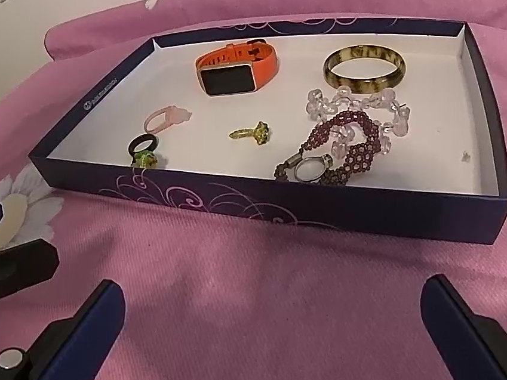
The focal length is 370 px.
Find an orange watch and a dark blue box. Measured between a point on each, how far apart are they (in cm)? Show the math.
Orange watch: pixel (240, 68), depth ≈ 25.8 cm
Dark blue box: pixel (472, 216), depth ≈ 13.3 cm
Offset across the image ≈ 14.3 cm
Depth offset = 25.8 − 13.3 = 12.5 cm
Straight-line distance = √(offset across the image² + depth offset²) = √(14.3² + 12.5²) = 19.0 cm
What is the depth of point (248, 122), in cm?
24.4
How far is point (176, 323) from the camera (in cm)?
15.0
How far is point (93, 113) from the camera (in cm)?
28.0
